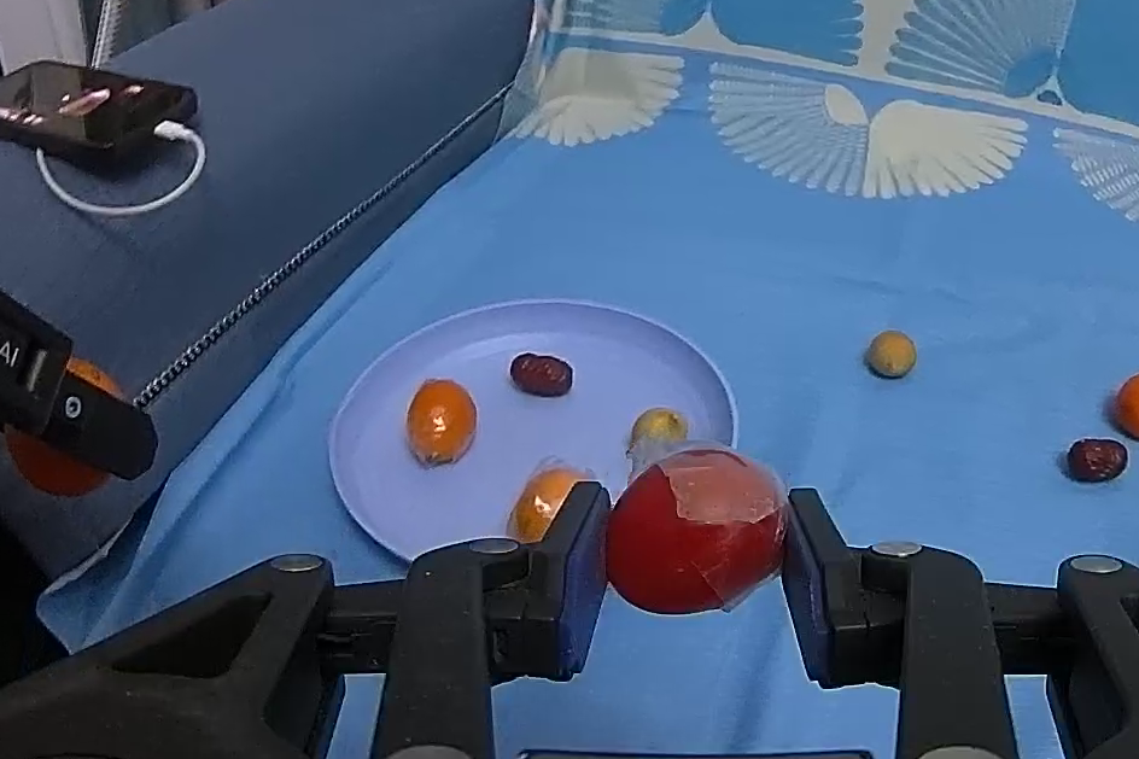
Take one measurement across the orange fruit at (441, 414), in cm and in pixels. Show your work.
Physical size: about 4.2 cm
Endpoints: (441, 379), (441, 463)
Size in pixels = 463 - 379 = 84 px
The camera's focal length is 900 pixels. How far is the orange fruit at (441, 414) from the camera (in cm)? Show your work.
Depth = focal length * physical size / size in pixels = 900 * 4.2 / 84 = 45.0 cm
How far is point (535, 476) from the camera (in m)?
0.395
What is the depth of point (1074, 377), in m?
0.491
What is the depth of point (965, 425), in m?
0.465
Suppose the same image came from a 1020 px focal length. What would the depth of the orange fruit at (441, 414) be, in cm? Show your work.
Depth = focal length * physical size / size in pixels = 1020 * 4.2 / 84 = 51.0 cm
